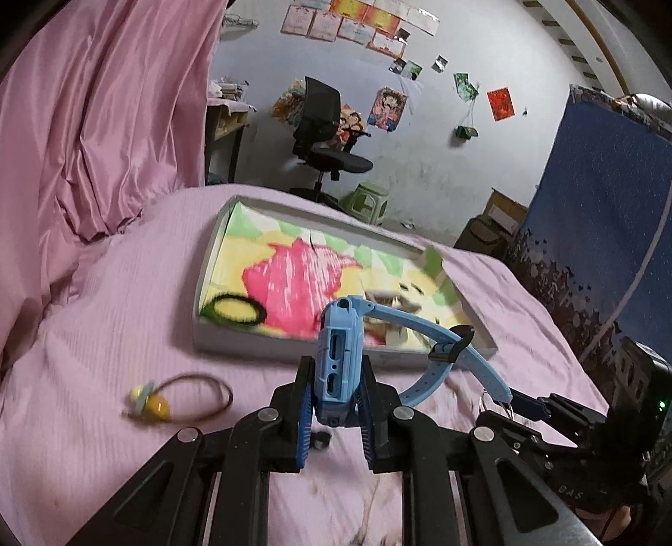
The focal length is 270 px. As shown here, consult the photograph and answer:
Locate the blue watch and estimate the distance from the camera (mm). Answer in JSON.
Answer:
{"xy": [338, 362], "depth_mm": 97}

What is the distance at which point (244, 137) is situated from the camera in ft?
5.75

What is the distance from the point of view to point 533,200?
3.813ft

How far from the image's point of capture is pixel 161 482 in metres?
0.04

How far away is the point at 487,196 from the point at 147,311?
3.02 m

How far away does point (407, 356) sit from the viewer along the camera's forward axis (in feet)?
0.76

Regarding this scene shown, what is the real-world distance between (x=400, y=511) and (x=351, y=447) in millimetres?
60

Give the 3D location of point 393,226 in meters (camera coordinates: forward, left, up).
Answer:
(2.325, -0.510, 0.421)

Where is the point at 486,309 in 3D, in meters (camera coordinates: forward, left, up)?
(0.428, -0.276, -0.062)

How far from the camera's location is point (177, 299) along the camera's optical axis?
8.19 inches

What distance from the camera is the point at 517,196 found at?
2.51 m

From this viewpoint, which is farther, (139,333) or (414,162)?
(414,162)

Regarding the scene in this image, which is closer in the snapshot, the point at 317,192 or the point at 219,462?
the point at 219,462

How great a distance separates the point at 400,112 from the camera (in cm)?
185.9

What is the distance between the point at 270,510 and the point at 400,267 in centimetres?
39.8

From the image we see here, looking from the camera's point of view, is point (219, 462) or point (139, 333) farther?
point (139, 333)

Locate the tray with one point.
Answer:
(200, 297)

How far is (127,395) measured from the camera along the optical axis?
121mm

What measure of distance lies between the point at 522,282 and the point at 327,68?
1946mm
